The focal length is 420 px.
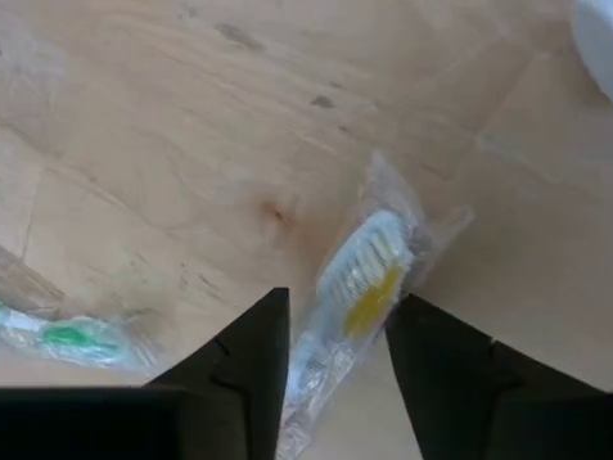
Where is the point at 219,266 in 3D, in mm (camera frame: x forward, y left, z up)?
(106, 23, -9)

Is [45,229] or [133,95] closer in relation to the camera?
[133,95]

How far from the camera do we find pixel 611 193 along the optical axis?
0.078m

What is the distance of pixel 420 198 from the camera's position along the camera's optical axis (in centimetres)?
8.8

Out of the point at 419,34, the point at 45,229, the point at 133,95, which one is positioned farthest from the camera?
the point at 45,229

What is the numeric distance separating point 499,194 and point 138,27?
0.088 m

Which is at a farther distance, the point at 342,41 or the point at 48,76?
the point at 48,76

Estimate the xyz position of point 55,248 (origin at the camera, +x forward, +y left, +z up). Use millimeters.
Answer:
(121, 75, -6)

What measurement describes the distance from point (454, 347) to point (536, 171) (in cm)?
3.8

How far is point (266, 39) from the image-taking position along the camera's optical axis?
8.7 cm

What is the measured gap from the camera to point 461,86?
8.0cm

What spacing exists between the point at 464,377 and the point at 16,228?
5.11 inches

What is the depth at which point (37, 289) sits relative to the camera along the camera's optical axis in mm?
128

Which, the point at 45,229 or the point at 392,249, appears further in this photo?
the point at 45,229

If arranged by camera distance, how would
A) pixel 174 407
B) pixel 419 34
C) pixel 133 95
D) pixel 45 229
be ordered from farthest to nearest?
1. pixel 45 229
2. pixel 133 95
3. pixel 419 34
4. pixel 174 407

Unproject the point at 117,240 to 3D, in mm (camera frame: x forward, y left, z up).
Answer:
(114, 53, -3)

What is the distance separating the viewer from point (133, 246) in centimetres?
11.3

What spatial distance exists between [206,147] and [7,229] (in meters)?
0.076

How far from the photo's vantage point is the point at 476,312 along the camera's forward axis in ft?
0.299

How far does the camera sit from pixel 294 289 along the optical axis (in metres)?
0.102

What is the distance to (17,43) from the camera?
10.5 cm

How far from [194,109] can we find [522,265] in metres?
0.080
